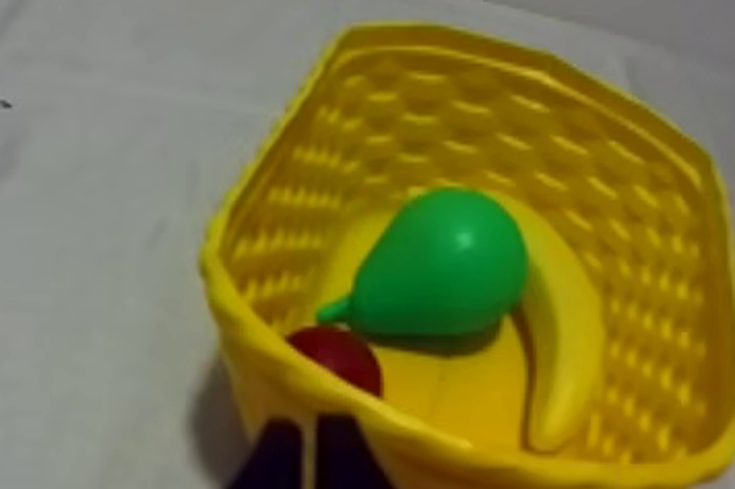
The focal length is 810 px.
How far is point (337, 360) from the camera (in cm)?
28.7
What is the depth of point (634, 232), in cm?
36.5
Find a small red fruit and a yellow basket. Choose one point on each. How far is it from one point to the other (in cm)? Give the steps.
Small red fruit: pixel (343, 343), depth ≈ 29.5 cm
Yellow basket: pixel (436, 108), depth ≈ 37.4 cm
Offset in the image plane ≈ 11.2 cm
Depth offset = 37.4 − 29.5 = 7.9 cm
Total distance = √(offset in the image plane² + depth offset²) = √(11.2² + 7.9²) = 13.7 cm
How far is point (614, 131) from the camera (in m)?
0.356
